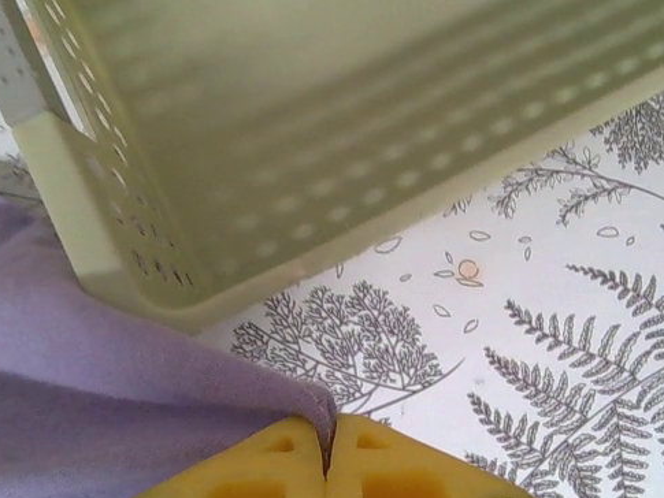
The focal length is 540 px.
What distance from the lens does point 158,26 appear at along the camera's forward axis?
0.218 metres

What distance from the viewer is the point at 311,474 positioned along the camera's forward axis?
0.234ft

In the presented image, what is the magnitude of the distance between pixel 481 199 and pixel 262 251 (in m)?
0.089

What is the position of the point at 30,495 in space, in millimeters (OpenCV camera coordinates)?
(-88, 72, 153)

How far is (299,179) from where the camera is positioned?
20.8 cm

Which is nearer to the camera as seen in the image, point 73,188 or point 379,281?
point 73,188

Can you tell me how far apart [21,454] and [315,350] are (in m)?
0.099

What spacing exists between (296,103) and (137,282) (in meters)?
0.118

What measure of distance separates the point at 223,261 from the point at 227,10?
10.7 cm

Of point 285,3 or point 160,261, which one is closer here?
point 160,261

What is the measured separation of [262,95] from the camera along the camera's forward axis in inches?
8.44

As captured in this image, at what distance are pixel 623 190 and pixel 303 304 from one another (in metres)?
0.137

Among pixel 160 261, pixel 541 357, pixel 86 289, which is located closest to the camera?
pixel 86 289

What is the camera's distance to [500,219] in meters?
0.212

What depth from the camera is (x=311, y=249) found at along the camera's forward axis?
197mm

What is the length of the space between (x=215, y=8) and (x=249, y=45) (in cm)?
2.3

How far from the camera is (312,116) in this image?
21.4 centimetres

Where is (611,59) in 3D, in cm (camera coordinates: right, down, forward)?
(11.8, -8.0, 22.5)

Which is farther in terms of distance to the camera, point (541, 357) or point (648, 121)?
point (648, 121)

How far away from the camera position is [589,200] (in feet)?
0.706

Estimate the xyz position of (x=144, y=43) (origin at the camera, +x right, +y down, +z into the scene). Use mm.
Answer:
(-78, -85, 217)

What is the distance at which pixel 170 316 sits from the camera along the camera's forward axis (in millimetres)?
119

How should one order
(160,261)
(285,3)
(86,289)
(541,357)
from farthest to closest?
1. (285,3)
2. (541,357)
3. (160,261)
4. (86,289)
